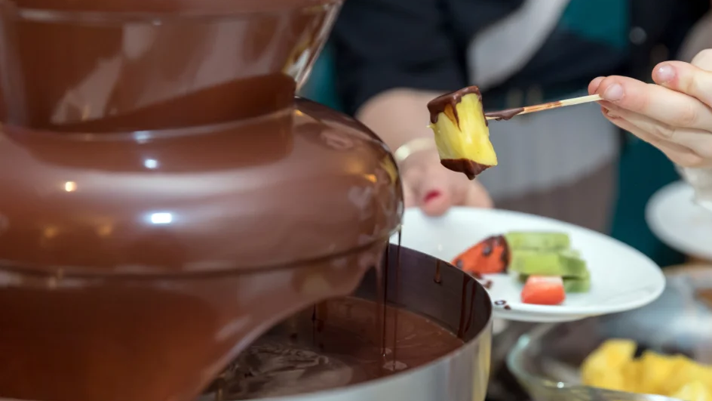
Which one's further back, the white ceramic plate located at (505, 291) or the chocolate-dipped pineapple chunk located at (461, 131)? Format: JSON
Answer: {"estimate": "white ceramic plate"}
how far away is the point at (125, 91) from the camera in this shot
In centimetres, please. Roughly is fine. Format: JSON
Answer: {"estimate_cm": 61}
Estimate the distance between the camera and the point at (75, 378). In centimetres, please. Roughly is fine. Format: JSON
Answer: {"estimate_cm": 61}
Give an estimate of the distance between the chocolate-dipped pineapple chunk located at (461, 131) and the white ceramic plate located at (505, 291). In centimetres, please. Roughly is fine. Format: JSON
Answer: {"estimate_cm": 18}
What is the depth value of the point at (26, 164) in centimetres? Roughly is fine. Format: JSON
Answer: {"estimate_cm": 60}
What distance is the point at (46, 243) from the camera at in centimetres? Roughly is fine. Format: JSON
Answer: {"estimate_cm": 59}
